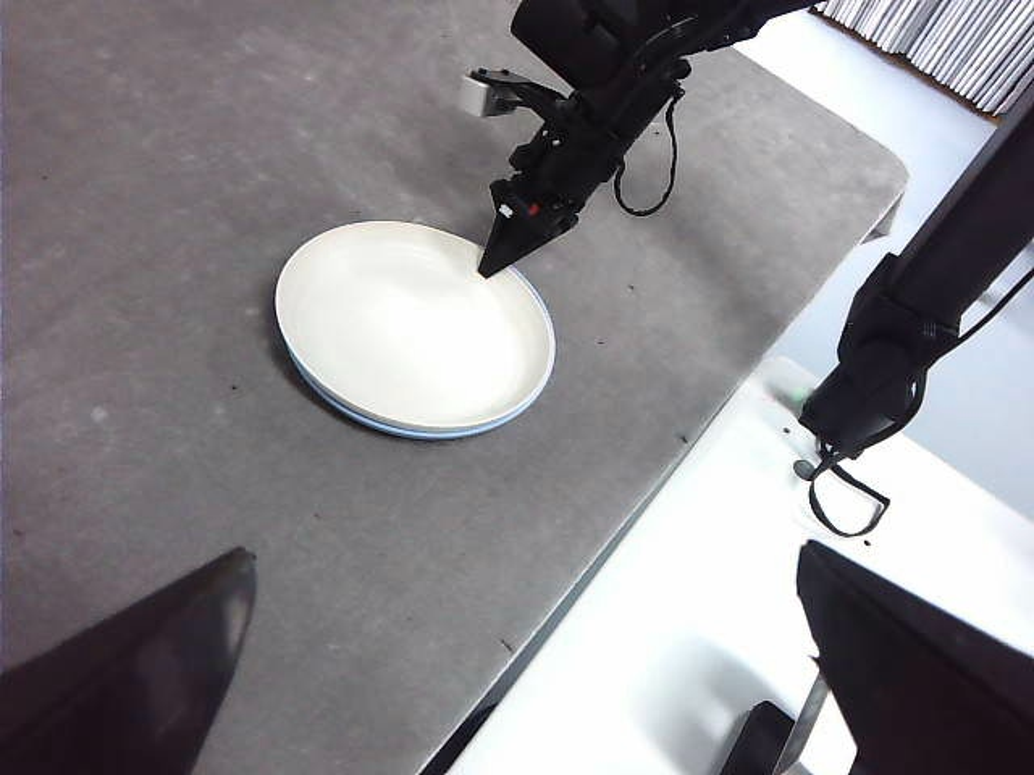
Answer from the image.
How far from the camera would you say the black arm mount near (889, 339) is? Reply in plain English. -> Looking through the camera, the black arm mount near (889, 339) is about 20.9 inches away.
What does the white plate near (412, 323) measure across? Reply in plain English. -> The white plate near (412, 323) is roughly 8.1 inches across.
So how far is the black arm mount near (889, 339) from the white plate near (412, 323)? Reply in plain English. -> From the black arm mount near (889, 339) to the white plate near (412, 323) it is 13.8 inches.
